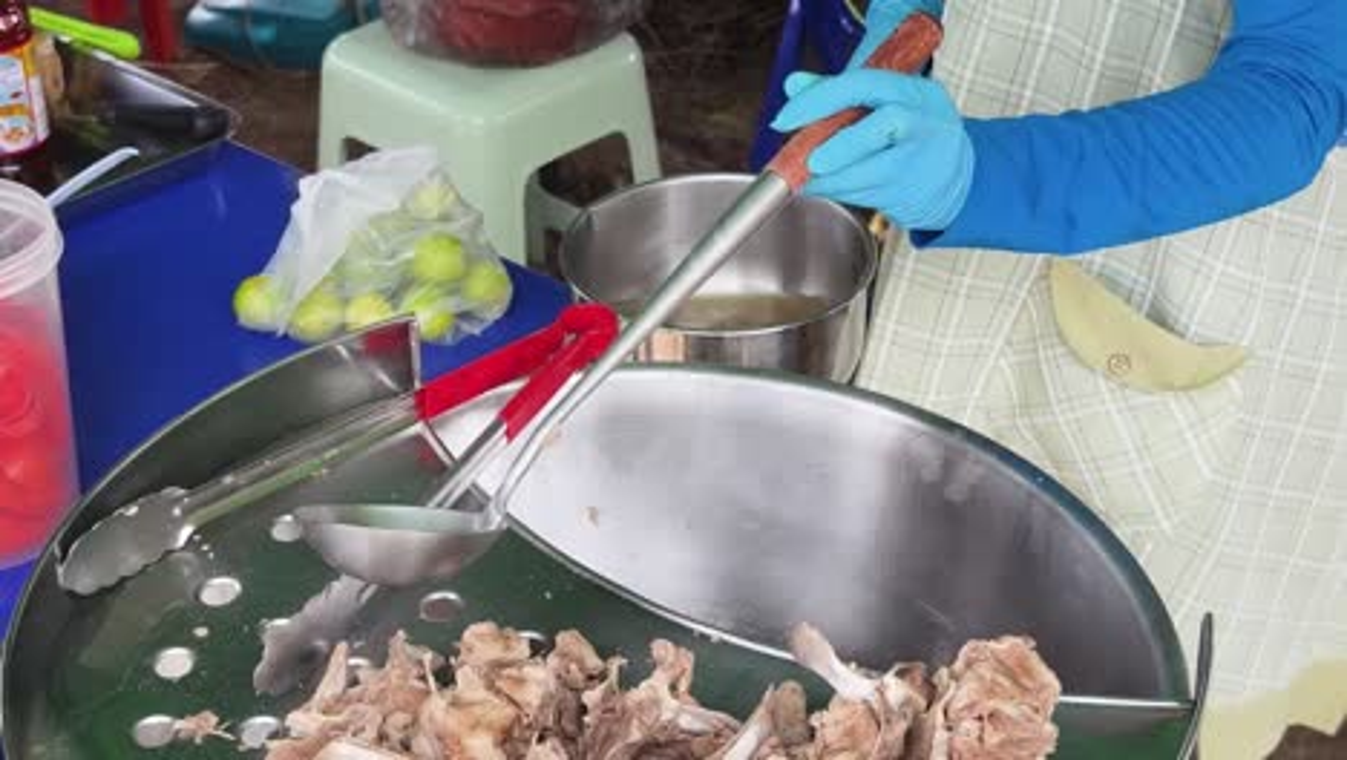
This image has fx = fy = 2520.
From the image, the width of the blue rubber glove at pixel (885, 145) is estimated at 0.08 m.
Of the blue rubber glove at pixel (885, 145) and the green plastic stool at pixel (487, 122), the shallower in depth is the blue rubber glove.
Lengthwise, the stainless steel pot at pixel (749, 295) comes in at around 0.25 m.
